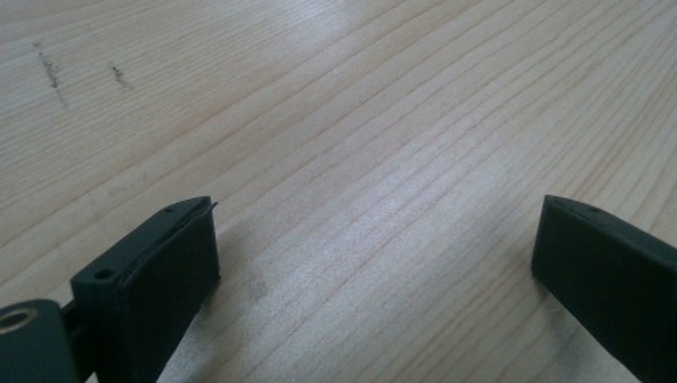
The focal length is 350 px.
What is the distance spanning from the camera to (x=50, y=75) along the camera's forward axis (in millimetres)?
134

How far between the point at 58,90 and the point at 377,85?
121mm

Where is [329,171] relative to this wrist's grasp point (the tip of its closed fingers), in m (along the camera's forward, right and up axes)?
(0.000, -0.013, 0.014)

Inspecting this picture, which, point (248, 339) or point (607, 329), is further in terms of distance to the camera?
point (248, 339)

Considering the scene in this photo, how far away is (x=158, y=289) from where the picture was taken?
6.4 centimetres

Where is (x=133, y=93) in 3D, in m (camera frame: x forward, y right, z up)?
(0.129, -0.077, 0.037)

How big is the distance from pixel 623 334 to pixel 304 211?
0.264 feet

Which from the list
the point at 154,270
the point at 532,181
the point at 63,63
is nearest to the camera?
the point at 154,270

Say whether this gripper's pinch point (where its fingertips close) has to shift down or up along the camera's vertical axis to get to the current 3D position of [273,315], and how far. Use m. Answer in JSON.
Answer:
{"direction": "down", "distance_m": 0.026}

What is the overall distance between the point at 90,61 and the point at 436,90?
0.448ft

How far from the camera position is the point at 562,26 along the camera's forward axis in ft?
0.47

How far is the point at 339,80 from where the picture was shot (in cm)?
13.1

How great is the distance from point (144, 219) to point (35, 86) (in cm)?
7.7

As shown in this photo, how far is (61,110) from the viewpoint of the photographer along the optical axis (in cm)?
12.6

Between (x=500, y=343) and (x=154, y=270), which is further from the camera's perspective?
(x=500, y=343)

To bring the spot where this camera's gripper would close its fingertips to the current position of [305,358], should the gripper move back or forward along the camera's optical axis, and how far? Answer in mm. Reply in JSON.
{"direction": "back", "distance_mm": 23}

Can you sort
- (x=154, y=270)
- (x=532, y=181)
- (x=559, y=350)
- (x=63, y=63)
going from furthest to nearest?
(x=63, y=63) > (x=532, y=181) > (x=559, y=350) > (x=154, y=270)

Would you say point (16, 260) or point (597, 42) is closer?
point (16, 260)

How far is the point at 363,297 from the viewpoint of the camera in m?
0.10

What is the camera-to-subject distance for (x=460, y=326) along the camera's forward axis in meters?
0.09

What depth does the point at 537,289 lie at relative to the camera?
9.7cm

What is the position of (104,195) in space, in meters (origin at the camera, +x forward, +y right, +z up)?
(0.111, -0.075, -0.001)

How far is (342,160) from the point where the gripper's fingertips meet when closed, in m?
0.02

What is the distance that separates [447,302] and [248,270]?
5.7cm

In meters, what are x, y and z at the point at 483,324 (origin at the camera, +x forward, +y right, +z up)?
(0.093, 0.039, -0.036)

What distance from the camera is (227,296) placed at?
0.318 feet
